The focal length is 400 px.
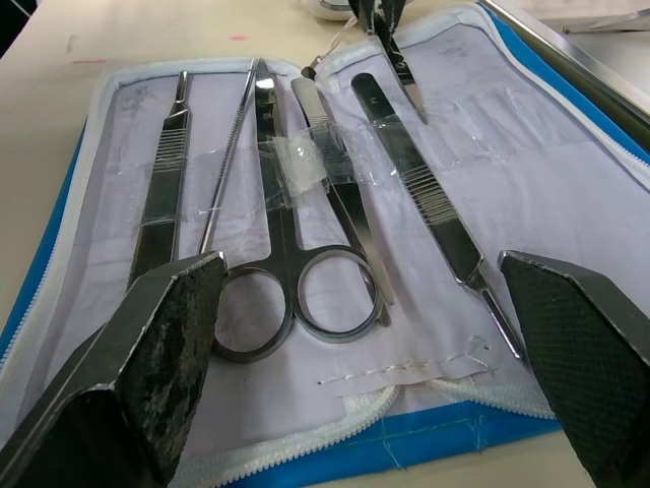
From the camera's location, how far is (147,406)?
0.059m

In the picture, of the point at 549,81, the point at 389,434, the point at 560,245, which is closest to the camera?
the point at 389,434

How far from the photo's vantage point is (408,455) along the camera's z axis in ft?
0.261

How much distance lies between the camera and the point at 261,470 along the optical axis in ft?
0.250

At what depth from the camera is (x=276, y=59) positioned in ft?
0.582

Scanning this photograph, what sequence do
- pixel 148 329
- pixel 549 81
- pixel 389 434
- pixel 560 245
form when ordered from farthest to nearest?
pixel 549 81 → pixel 560 245 → pixel 389 434 → pixel 148 329

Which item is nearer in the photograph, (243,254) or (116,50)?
(243,254)

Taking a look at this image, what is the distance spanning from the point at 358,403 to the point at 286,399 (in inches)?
0.61

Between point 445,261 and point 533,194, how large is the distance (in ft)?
0.123

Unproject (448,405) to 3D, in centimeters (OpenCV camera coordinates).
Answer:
(2.6, 3.5, 8.4)

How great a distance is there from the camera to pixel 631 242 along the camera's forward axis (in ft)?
0.341

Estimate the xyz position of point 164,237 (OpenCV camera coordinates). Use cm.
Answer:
(-4.5, -0.1, 11.3)

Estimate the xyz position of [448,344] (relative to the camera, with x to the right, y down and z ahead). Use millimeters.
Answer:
(29, 24, 92)

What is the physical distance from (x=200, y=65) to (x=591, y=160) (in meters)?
0.155

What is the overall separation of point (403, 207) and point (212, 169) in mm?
64

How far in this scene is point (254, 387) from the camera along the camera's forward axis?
88 millimetres

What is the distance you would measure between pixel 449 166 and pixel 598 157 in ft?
0.152

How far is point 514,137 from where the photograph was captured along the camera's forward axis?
0.438ft

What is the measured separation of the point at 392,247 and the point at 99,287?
0.078 meters

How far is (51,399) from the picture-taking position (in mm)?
54

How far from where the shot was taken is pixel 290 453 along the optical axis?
0.078 metres

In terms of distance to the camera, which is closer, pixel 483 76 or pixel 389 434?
pixel 389 434
